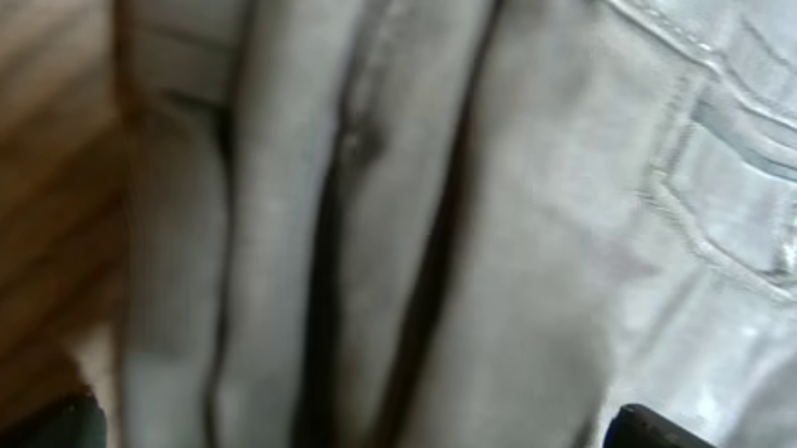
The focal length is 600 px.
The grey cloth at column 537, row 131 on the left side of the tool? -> no
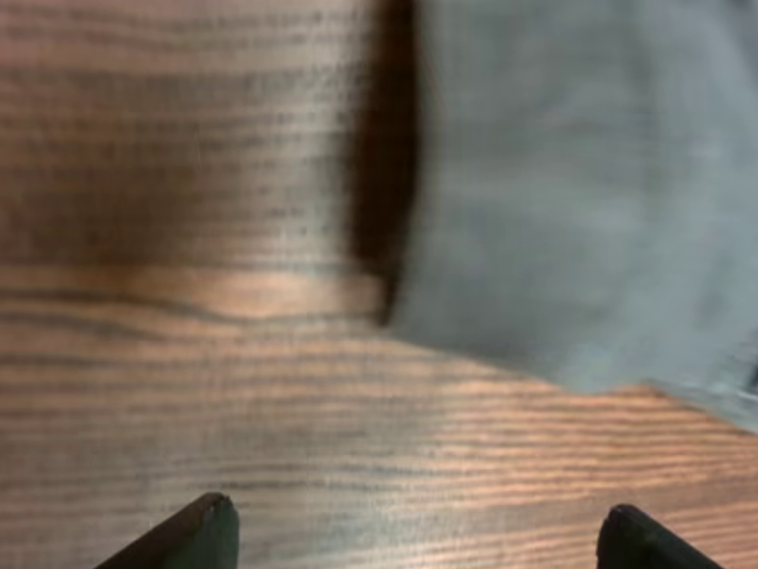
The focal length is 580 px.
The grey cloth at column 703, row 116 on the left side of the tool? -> no
